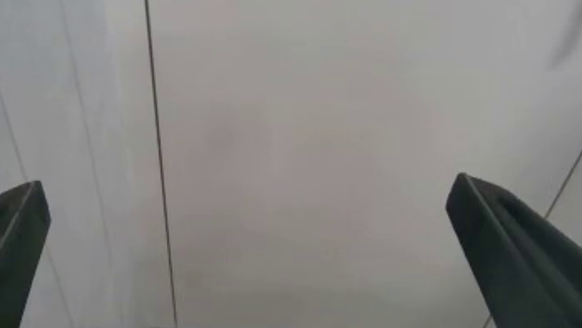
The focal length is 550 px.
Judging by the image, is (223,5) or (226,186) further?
(226,186)

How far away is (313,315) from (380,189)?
8.73 inches

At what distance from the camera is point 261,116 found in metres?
0.50

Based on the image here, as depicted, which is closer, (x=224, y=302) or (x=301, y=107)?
(x=301, y=107)

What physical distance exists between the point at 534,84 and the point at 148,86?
33.1cm

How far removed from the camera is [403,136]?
0.53 metres

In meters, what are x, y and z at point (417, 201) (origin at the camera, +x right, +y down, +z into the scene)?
(0.128, 0.040, 0.585)

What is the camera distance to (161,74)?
0.47 metres

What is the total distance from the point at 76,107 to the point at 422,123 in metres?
0.31

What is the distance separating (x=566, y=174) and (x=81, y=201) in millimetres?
464

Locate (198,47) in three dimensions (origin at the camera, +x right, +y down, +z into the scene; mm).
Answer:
(-78, -96, 456)

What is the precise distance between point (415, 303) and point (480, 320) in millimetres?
100

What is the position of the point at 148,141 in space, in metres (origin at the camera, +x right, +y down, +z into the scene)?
(-0.137, -0.022, 0.512)

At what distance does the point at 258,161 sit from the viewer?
0.54 meters

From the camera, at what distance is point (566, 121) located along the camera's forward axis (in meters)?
0.53

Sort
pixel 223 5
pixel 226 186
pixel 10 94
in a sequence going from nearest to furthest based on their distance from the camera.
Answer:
pixel 10 94 < pixel 223 5 < pixel 226 186

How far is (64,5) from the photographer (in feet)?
1.04

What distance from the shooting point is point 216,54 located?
1.511 feet

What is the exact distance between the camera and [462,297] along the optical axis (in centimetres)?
69.2

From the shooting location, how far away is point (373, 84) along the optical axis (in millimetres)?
492

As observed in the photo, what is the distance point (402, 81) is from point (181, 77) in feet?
0.62

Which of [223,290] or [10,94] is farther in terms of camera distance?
[223,290]

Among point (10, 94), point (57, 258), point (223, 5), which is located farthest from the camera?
point (223, 5)
